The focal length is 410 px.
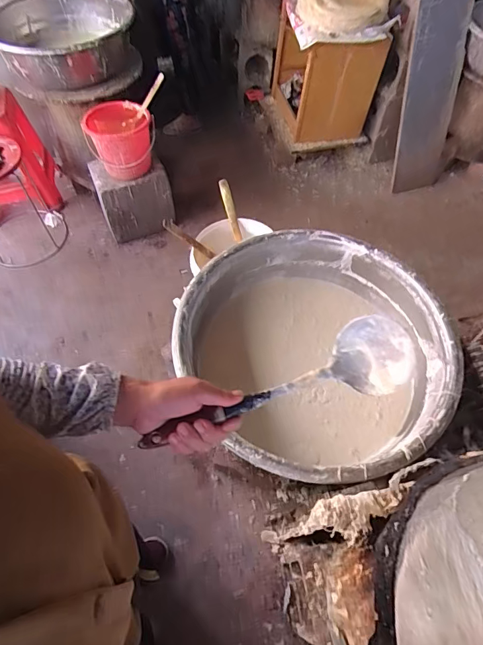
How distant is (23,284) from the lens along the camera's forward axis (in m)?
1.734

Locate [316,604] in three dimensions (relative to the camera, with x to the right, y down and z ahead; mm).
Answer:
(160, 601, 873)

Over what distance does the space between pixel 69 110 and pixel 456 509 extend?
1725 mm

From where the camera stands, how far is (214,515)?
130.1cm

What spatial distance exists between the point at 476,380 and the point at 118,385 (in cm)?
126.3

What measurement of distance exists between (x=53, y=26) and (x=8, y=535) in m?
1.956

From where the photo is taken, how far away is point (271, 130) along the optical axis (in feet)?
7.872

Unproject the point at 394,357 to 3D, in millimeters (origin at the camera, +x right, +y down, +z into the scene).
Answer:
(185, 42, 495)

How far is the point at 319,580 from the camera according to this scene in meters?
0.888

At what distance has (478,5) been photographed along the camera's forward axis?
6.836ft

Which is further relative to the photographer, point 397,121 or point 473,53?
point 397,121

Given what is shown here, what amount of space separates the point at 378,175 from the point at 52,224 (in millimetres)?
1679

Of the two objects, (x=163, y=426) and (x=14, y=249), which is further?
(x=14, y=249)

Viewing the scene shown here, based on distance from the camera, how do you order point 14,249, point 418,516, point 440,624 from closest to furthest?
point 440,624, point 418,516, point 14,249

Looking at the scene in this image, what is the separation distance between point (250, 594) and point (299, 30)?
7.132ft

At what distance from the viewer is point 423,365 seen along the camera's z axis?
922mm

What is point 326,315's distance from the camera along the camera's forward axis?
1.000m

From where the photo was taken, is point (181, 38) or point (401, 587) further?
point (181, 38)

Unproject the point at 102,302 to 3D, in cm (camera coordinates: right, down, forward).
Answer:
(-57.9, -8.4, 170.2)

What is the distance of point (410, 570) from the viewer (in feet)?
1.574

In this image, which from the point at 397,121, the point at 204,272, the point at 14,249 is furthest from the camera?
the point at 397,121

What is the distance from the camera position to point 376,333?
501 millimetres

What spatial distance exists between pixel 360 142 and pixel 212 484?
1897 mm
